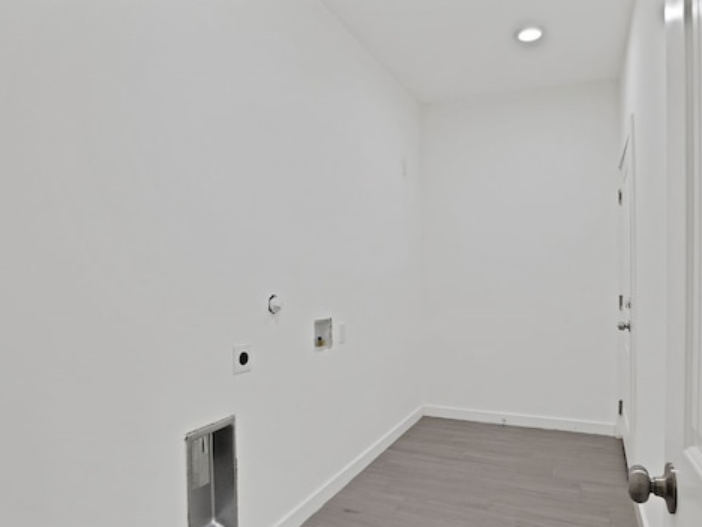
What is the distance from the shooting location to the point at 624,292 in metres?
3.23

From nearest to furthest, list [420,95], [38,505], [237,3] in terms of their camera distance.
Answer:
1. [38,505]
2. [237,3]
3. [420,95]

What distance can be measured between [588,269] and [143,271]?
128 inches

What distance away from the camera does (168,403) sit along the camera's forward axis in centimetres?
176

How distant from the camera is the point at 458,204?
4238mm

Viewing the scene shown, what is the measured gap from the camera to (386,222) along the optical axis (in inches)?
141

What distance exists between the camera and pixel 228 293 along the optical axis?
205 centimetres

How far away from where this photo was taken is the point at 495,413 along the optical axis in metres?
4.09

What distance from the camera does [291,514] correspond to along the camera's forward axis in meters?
2.38

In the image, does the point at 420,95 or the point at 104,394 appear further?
the point at 420,95

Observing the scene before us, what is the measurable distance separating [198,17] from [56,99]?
73cm

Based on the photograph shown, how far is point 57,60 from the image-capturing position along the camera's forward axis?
4.75 feet

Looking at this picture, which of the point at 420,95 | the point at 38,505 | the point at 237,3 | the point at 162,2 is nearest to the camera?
the point at 38,505

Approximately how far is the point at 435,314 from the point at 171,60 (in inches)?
120

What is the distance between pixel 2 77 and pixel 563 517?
9.08 feet

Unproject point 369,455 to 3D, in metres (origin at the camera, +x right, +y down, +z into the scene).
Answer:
(0.12, 1.22, 3.24)

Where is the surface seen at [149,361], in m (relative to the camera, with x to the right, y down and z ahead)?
(-0.65, 0.32, 1.69)

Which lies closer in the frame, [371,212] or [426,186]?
[371,212]

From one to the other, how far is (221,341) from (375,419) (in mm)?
1698

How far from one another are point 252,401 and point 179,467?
45 cm

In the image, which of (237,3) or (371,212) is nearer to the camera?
(237,3)

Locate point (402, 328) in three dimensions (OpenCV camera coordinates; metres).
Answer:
(0.40, 0.50, 3.92)

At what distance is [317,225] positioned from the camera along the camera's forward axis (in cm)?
269
